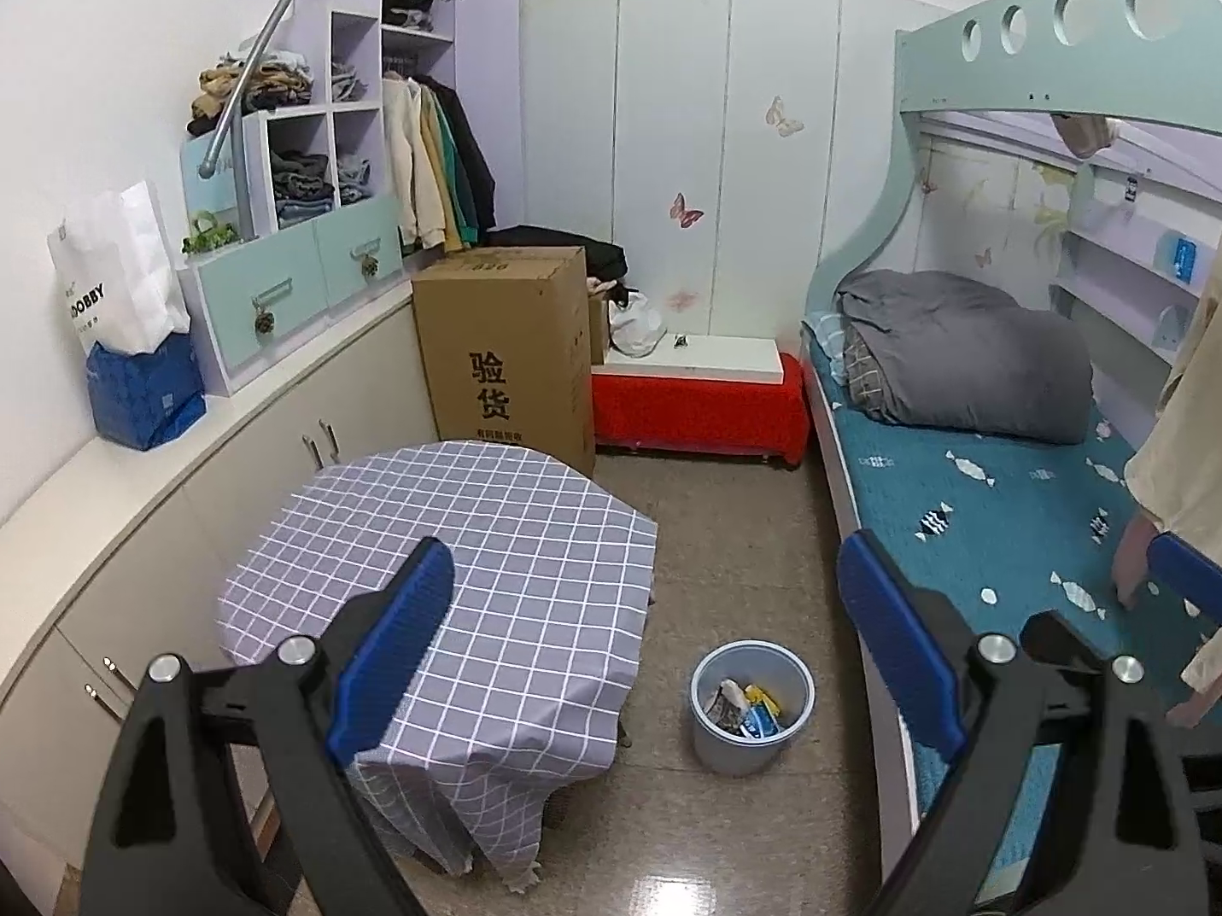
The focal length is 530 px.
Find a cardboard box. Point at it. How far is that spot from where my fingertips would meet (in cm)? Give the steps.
Where the fingertips would meet: at (642, 534), depth: about 13.1 cm
Cardboard box: at (599, 317), depth: about 182.6 cm
Forward = object depth - fingertip depth = 182.6 - 13.1 = 169.5 cm
Right of the fingertips: about -15.6 cm
Down from the fingertips: about -31.6 cm
Distance = sqrt(forward^2 + right^2 + down^2) = sqrt(169.5^2 + (-15.6)^2 + (-31.6)^2) = 173.1 cm
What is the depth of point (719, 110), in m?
1.682
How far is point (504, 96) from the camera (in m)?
1.666
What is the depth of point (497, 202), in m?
1.871
